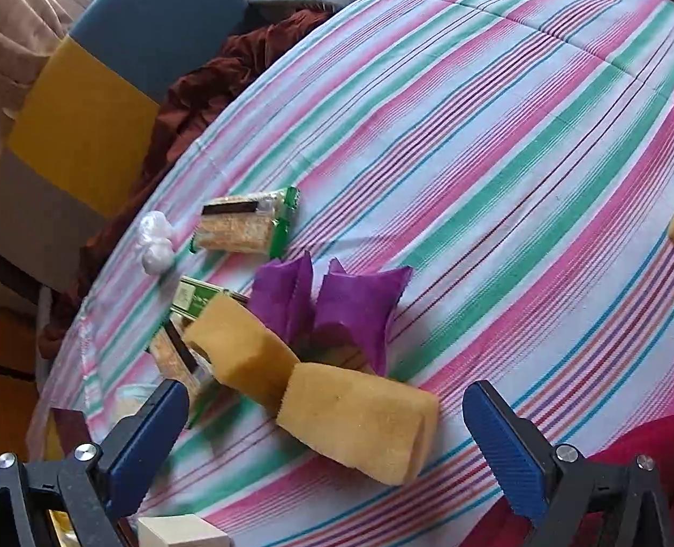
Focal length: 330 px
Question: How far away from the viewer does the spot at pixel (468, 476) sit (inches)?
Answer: Estimated at 5.1 in.

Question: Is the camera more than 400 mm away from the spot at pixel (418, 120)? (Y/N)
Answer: N

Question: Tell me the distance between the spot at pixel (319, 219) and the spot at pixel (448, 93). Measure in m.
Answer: 0.143 m or so.

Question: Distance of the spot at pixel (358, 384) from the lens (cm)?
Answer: Estimated at 12.3 cm.

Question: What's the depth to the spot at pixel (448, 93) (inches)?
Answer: Maybe 8.5 in.

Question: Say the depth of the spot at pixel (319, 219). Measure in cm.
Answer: Its depth is about 23.5 cm.

